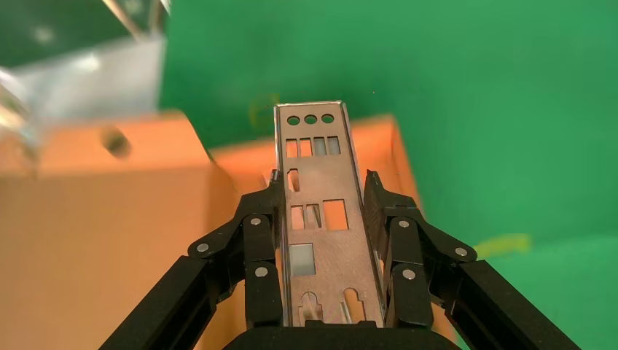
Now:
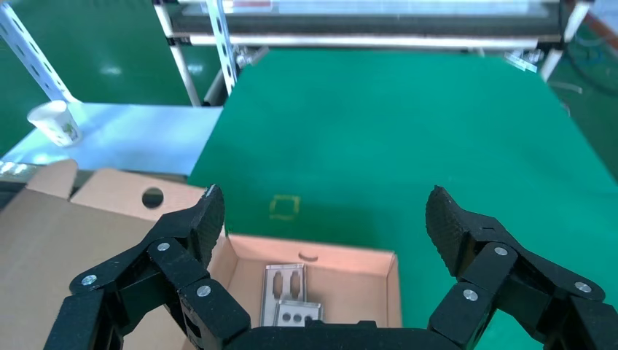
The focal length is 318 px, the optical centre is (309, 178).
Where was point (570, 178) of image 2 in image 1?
out of view
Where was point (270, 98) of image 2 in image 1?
out of view
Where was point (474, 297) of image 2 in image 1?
on the gripper
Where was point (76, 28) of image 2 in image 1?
out of view
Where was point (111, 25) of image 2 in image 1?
out of view
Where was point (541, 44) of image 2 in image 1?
out of view
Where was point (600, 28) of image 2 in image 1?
out of view
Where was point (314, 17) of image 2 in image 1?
out of view
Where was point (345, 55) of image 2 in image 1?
out of view
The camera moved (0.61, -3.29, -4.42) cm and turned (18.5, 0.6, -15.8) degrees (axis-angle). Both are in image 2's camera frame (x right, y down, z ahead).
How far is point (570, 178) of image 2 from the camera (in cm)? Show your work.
Match in image 1: out of view, so can't triangulate
Depth by eye ≈ 43.2 cm
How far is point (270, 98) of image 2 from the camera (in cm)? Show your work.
Match in image 1: out of view, so can't triangulate
Depth by eye ≈ 57.7 cm
